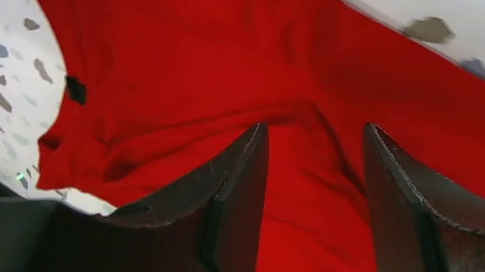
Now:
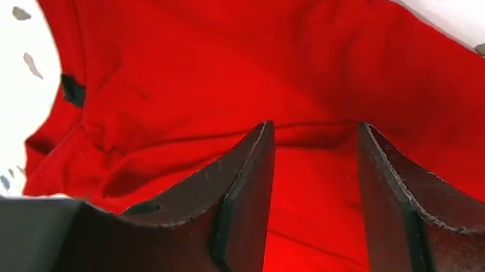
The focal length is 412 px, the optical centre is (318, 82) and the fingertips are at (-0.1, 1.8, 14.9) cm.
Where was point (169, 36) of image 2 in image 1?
[150, 35]
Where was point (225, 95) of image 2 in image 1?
[200, 84]
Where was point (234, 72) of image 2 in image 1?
[205, 62]
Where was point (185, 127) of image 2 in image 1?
[169, 116]
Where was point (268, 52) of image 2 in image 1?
[228, 42]
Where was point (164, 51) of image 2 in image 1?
[147, 48]
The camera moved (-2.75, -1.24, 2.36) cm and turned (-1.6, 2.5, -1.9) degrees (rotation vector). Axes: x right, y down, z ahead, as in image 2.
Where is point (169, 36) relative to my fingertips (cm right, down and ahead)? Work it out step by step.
Same point in image 1: (150, 35)
Lens distortion: small
Corrected for the turn = (150, 35) rotated by (1.6, -2.5, 1.9) degrees = (130, 16)
Parallax in x = 130 − 169 = -39 px
Pixels from centre = 130 − 318 = -188 px
Depth = (focal length × move right − pixels from centre × move ahead) / parallax = (412 × (-2.75) − (-188) × 2.36) / (-39) = (-1133 − (-443.68)) / (-39) = -689.32 / (-39) = 17.7 cm
Right of the camera = (x − centre x) × depth / focal length = (169 − 318) × 17.7 / 412 = -6.4 cm
Down from the camera = (y − centre y) × depth / focal length = (36 − 82) × 17.7 / 412 = -2.0 cm
Offset = (right, down, depth) − fingertips = (-6.4, -2.0, 17.7) − (-0.1, 1.8, 14.9) = (-6.3, -3.8, 2.8) cm
Between the fingers? no
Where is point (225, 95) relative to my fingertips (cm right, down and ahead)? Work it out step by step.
Same point in image 1: (200, 84)
Lens distortion: small
Corrected for the turn = (200, 84) rotated by (1.6, -2.5, 1.9) degrees = (180, 68)
Parallax in x = 180 − 225 = -45 px
Pixels from centre = 180 − 318 = -138 px
Depth = (focal length × move right − pixels from centre × move ahead) / parallax = (412 × (-2.75) − (-138) × 2.36) / (-45) = (-1133 − (-325.68)) / (-45) = -807.32 / (-45) = 17.9 cm
Right of the camera = (x − centre x) × depth / focal length = (225 − 318) × 17.9 / 412 = -4.0 cm
Down from the camera = (y − centre y) × depth / focal length = (95 − 82) × 17.9 / 412 = 0.6 cm
Offset = (right, down, depth) − fingertips = (-4.0, 0.6, 17.9) − (-0.1, 1.8, 14.9) = (-3.9, -1.2, 3.0) cm
Between the fingers? no
